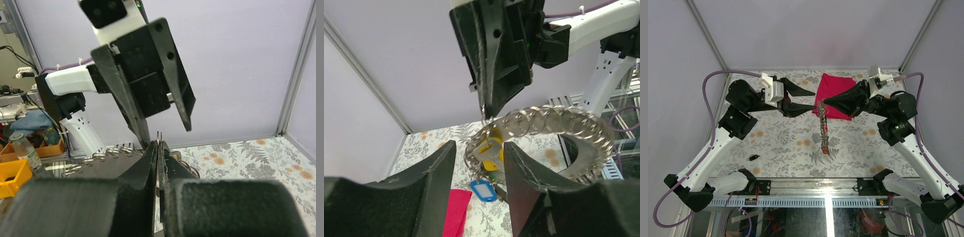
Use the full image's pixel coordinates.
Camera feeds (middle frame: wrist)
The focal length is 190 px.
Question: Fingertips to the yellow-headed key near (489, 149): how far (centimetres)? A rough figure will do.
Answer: Approximately 2 centimetres.

